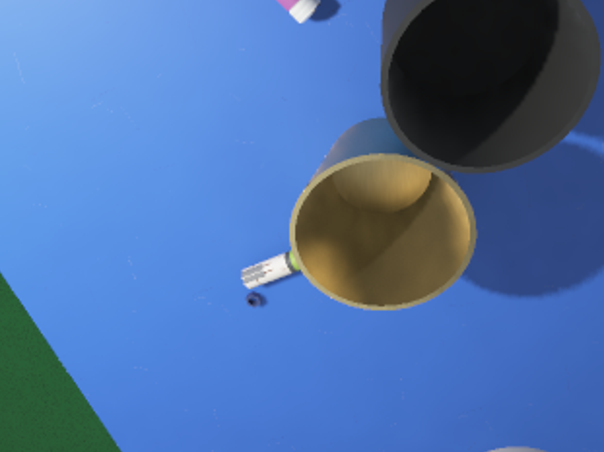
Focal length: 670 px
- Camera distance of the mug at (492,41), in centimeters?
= 36.0
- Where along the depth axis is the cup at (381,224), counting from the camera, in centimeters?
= 41.0
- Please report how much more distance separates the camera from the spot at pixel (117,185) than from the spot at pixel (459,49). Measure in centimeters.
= 6.7
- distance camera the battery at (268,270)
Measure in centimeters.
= 43.6
